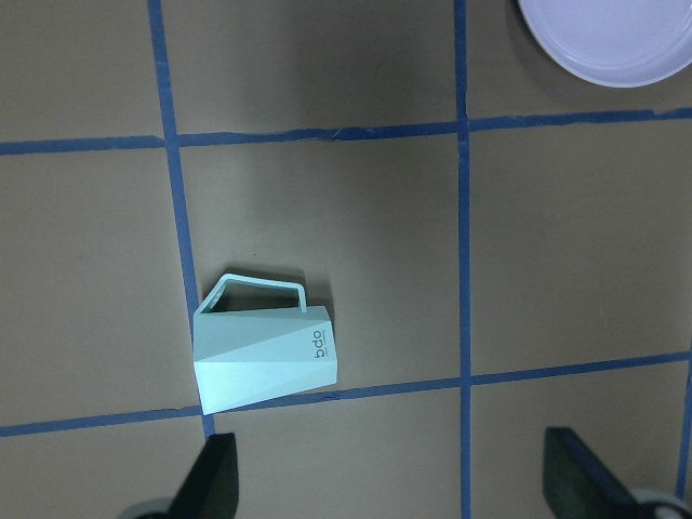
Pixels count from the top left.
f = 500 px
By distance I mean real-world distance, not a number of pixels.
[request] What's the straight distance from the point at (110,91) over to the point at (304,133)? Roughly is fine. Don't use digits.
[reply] Fifteen centimetres.
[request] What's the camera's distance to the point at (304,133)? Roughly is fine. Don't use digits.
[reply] Forty-one centimetres.
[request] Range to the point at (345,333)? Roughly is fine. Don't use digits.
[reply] Forty-six centimetres.
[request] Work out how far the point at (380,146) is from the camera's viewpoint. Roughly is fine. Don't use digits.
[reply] Forty-two centimetres.
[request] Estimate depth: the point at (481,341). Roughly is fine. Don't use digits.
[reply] Forty-seven centimetres.
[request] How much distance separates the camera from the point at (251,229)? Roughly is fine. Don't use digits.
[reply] Forty-three centimetres.
